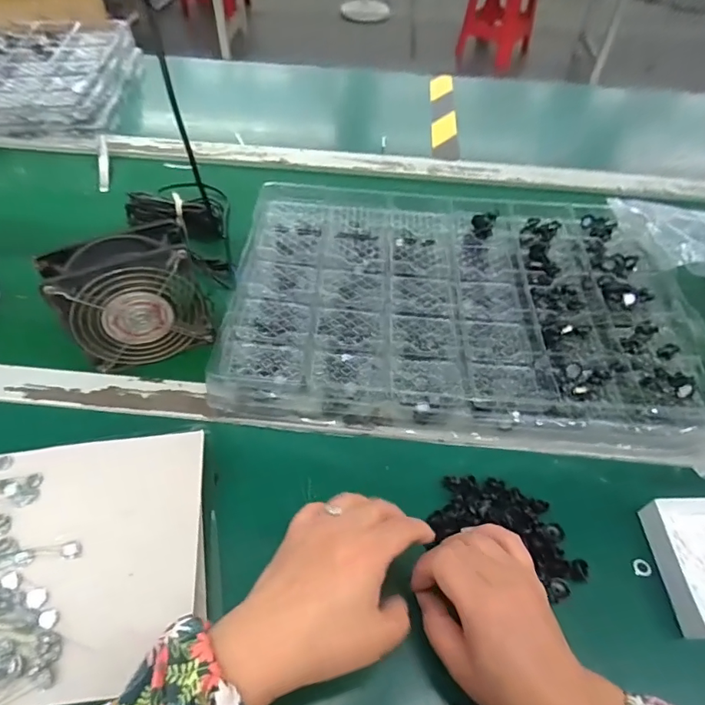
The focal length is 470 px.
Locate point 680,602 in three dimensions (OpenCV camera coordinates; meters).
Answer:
(0.237, 0.181, 0.318)

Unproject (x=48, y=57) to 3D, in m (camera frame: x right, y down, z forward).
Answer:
(-0.496, -0.469, 0.863)

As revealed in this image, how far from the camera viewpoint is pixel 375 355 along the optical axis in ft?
1.43

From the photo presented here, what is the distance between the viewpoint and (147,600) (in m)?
0.30

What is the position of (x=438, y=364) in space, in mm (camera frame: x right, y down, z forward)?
(79, 15, 439)

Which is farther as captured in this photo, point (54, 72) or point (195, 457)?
point (54, 72)

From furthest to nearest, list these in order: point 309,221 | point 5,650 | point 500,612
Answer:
point 309,221, point 5,650, point 500,612

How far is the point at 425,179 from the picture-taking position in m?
0.70

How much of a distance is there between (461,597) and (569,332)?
0.974 feet

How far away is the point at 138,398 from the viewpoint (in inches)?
17.41

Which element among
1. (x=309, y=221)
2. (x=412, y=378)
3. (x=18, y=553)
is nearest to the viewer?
(x=18, y=553)

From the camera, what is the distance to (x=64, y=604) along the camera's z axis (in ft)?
0.99

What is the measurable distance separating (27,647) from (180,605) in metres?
0.10

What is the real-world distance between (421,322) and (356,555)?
10.87 inches

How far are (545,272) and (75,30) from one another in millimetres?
916

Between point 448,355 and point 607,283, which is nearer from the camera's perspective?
point 448,355

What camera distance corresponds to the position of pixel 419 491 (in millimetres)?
381

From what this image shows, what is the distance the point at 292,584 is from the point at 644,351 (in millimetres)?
404

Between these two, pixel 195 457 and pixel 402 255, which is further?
pixel 402 255

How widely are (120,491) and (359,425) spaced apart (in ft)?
0.67

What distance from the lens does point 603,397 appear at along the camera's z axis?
41.6 centimetres

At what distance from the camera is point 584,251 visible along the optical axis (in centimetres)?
54.9

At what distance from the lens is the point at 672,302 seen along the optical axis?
0.50 m
